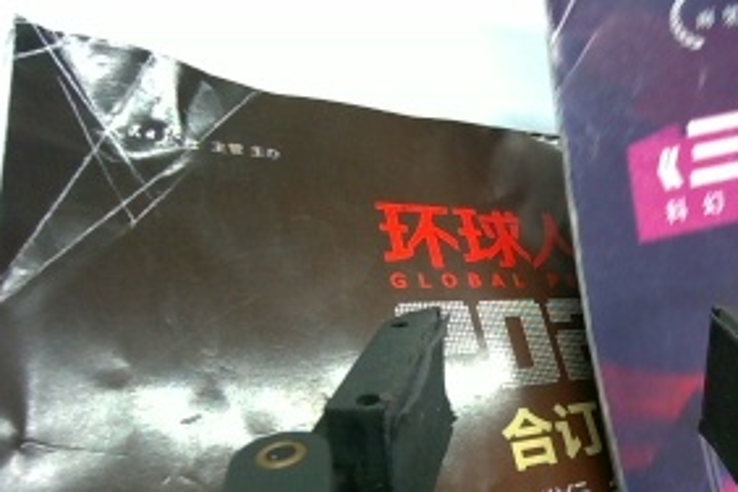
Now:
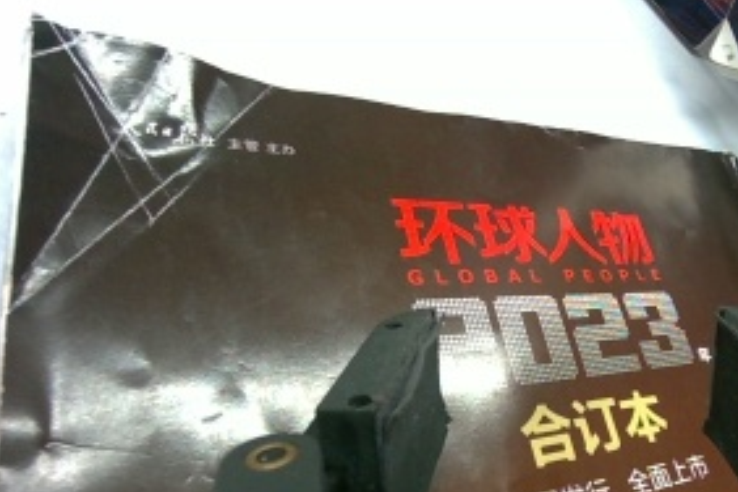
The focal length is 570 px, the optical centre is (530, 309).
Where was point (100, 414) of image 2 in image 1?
[77, 415]
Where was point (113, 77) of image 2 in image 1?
[97, 79]
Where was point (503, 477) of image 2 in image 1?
[483, 480]
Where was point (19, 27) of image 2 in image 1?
[2, 29]
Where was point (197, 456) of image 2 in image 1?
[175, 457]
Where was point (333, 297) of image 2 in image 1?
[315, 299]
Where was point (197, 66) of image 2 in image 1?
[181, 69]
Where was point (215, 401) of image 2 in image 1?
[194, 403]
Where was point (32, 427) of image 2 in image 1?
[7, 428]
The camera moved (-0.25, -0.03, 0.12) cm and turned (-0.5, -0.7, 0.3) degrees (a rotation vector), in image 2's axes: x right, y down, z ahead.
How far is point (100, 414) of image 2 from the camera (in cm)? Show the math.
Same point in image 1: (77, 415)
Lens distortion: small
With the camera's turn undone = (77, 415) rotated by (0.5, 0.7, -0.3) degrees = (89, 411)
Parallax in x = 89 − 100 = -11 px
Pixels from centre = 89 − 530 = -441 px
Depth = (focal length × move right − pixels from centre × move ahead) ÷ parallax = (570 × (-0.25) − (-441) × 0.12) ÷ (-11) = (-142.5 − (-52.92)) ÷ (-11) = -89.58 ÷ (-11) = 8.1 cm
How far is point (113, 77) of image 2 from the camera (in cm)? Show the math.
Same point in image 1: (97, 79)
Lens distortion: small
With the camera's turn undone = (97, 79) rotated by (0.5, 0.7, -0.3) degrees = (105, 78)
Parallax in x = 105 − 113 = -8 px, too small to triangulate
Depth by eye ≈ 10.9 cm
